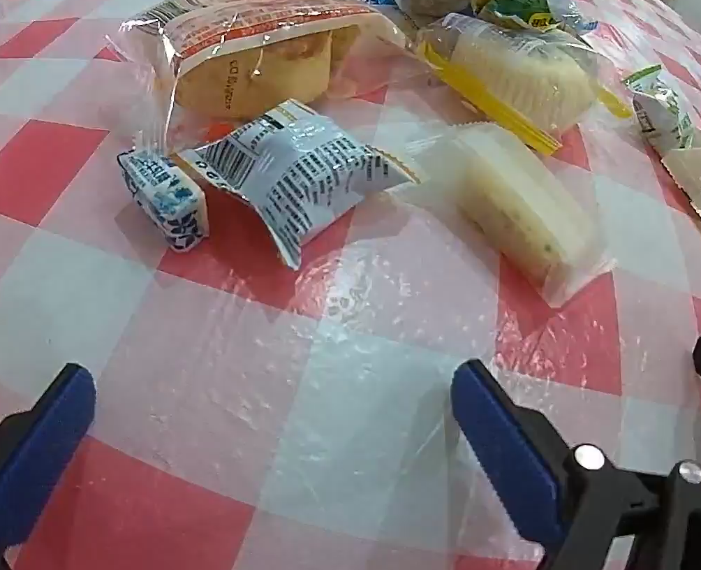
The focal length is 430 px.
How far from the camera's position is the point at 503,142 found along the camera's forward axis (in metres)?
0.149

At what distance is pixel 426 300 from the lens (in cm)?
13.9

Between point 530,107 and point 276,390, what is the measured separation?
0.511 feet

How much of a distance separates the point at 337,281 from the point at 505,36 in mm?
139

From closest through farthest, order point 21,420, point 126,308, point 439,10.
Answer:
1. point 21,420
2. point 126,308
3. point 439,10

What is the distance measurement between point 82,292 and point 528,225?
0.150m

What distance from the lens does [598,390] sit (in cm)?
13.0

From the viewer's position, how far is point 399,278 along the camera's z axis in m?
0.142

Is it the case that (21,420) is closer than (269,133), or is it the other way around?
(21,420)

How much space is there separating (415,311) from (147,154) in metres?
0.101

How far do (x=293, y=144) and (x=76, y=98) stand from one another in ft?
0.449

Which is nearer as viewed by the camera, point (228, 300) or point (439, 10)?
point (228, 300)

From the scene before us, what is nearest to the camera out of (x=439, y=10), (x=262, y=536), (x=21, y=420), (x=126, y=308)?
(x=21, y=420)

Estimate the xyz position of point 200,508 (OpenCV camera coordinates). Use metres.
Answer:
(-0.036, 0.059, 0.096)

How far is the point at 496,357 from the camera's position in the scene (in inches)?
5.17

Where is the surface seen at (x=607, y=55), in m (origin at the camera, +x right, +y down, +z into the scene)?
(0.234, -0.186, 0.286)

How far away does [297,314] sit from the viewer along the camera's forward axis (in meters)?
0.129

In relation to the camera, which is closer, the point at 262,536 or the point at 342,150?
the point at 262,536

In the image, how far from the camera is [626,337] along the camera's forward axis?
0.142 meters

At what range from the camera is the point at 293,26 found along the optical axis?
0.135 meters

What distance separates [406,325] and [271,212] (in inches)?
2.12

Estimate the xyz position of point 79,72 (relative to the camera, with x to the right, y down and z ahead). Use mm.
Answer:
(-147, -118, 183)

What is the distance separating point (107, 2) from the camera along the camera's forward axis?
9.26 inches
